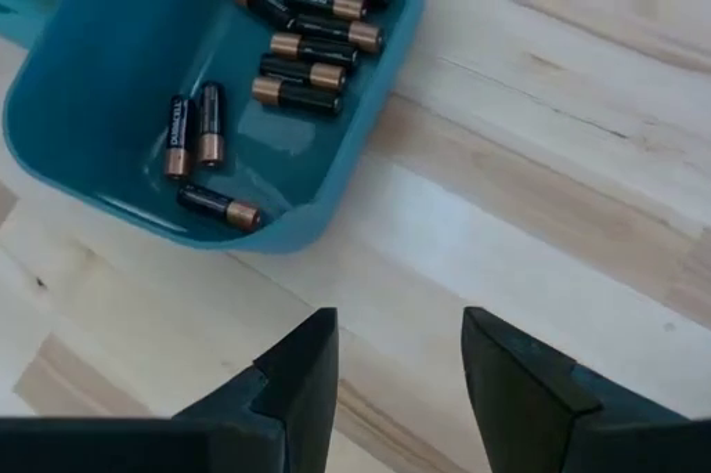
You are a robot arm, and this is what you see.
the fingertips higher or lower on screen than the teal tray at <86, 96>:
Lower.
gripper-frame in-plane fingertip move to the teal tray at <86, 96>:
Left: 146 millimeters and up: 52 millimeters.
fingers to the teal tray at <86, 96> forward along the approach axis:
141 millimeters.
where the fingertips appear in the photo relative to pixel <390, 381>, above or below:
Above.
